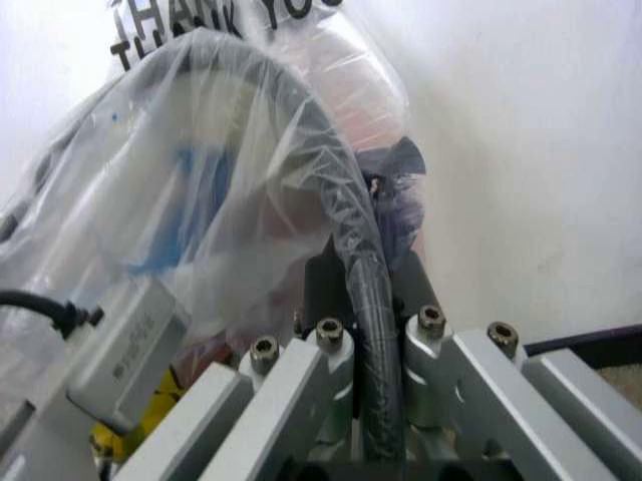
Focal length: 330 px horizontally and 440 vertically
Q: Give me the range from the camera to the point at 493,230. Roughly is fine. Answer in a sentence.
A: From where the picture was taken, the point at 493,230 is about 40 cm away.
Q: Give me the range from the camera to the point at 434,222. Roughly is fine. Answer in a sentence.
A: From where the picture was taken, the point at 434,222 is about 40 cm away.
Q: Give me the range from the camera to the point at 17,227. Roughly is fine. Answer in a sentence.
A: From where the picture was taken, the point at 17,227 is about 16 cm away.
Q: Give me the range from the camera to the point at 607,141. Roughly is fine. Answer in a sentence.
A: From where the picture was taken, the point at 607,141 is about 35 cm away.
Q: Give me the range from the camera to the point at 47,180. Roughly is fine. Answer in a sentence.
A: From where the picture was taken, the point at 47,180 is about 16 cm away.
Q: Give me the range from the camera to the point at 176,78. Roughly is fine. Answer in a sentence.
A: From where the picture was taken, the point at 176,78 is about 14 cm away.
